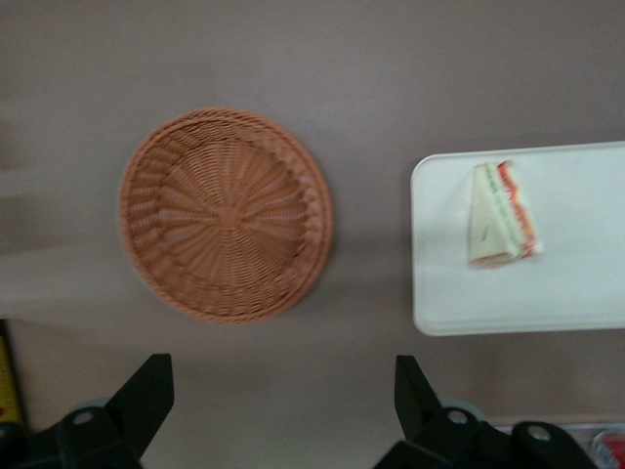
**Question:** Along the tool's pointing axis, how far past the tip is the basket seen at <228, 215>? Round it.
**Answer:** About 16 in.

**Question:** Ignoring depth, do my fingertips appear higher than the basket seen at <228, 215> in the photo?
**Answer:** No.

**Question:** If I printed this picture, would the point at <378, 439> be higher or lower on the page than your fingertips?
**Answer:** In the picture, the point at <378, 439> appears lower than the fingertips.

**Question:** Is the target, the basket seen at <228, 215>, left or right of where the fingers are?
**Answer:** The basket seen at <228, 215>? left.

